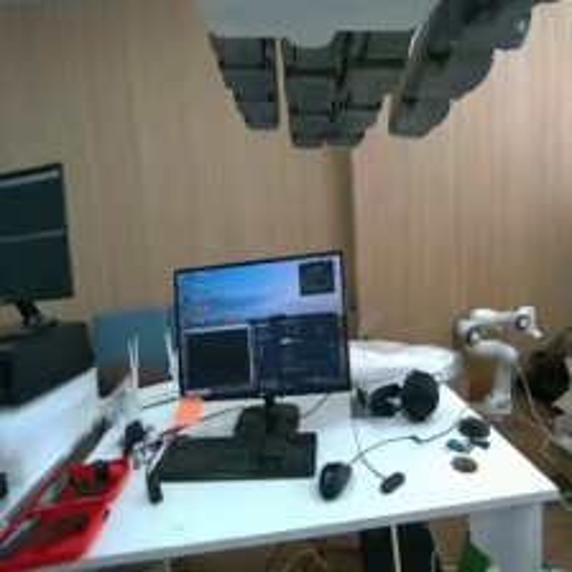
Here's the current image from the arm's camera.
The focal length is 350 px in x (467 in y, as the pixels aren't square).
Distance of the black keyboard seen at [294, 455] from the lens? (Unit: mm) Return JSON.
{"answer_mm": 932}
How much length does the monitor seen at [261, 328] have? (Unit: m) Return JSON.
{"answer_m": 0.538}
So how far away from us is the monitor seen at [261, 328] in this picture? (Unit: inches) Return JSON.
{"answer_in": 43.4}
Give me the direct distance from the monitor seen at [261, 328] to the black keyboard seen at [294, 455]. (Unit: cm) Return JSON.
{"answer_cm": 31.2}
